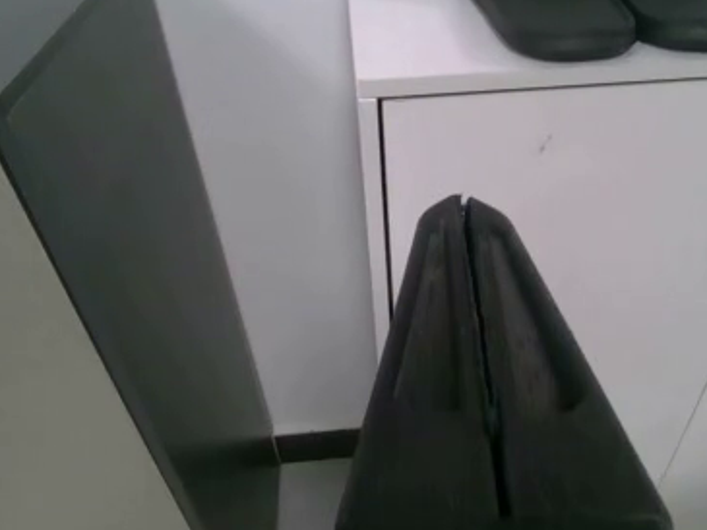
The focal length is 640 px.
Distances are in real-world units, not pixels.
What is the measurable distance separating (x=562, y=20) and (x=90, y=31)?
0.812 feet

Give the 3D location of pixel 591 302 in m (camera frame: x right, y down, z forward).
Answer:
(0.133, 0.021, 0.342)

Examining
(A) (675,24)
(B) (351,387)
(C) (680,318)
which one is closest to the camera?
(A) (675,24)

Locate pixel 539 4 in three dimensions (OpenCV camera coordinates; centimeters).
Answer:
(8.3, -11.6, 26.9)

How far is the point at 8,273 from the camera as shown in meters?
0.32

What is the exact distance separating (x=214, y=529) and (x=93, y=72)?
401 mm

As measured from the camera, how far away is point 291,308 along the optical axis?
0.68 m

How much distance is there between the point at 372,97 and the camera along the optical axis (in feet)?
0.85

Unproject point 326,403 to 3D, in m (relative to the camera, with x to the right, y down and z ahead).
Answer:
(-0.031, 0.171, 0.792)

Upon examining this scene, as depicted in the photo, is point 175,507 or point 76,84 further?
point 175,507

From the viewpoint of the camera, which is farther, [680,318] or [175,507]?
[175,507]

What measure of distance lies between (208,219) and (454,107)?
358 mm

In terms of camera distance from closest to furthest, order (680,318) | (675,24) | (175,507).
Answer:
(675,24) → (680,318) → (175,507)

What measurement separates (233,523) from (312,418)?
20.7cm

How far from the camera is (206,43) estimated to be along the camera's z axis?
0.48 metres

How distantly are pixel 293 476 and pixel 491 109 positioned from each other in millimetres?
712

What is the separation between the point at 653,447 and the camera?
17.99 inches

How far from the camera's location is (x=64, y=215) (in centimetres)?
31.7

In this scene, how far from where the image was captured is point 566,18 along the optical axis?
10.10 inches

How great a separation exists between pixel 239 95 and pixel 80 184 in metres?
0.20

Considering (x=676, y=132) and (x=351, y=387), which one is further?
(x=351, y=387)

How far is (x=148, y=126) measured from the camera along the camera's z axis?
43.2cm

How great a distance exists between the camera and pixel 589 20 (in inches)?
10.03
